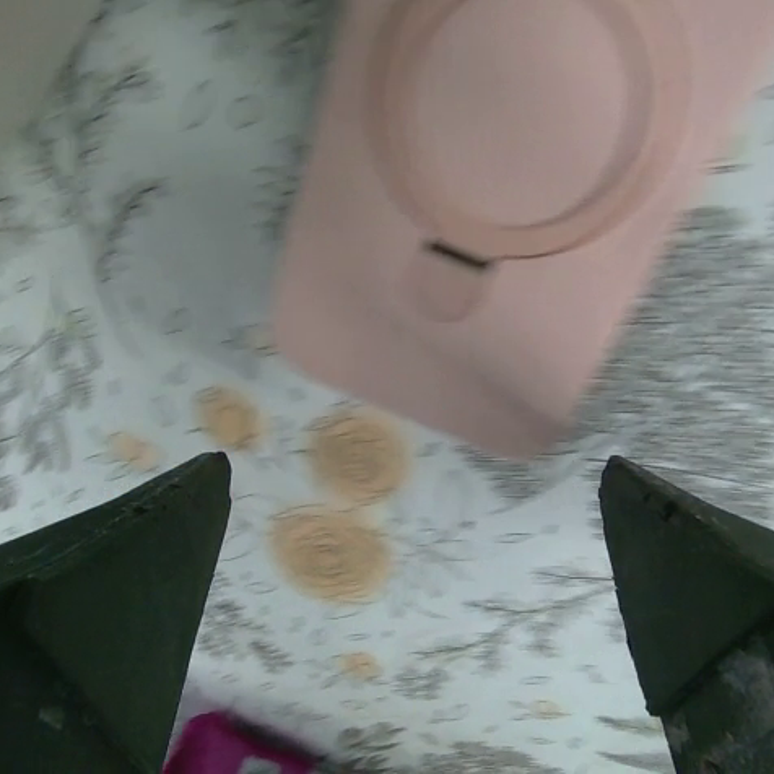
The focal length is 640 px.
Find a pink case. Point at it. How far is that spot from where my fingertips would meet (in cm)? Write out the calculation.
Where the fingertips would meet: pixel (410, 472), depth ≈ 14.9 cm
Pink case: pixel (511, 147), depth ≈ 12.6 cm
Ahead = object depth - fingertip depth = 12.6 - 14.9 = -2.3 cm
Right of the fingertips ≈ 2.0 cm
Down from the fingertips ≈ -6.8 cm
Total distance = √(ahead² + right² + down²) = √((-2.3)² + 2.0² + (-6.8)²) = 7.5 cm
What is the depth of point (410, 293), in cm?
14.2
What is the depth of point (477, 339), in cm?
14.5
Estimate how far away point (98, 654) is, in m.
0.09
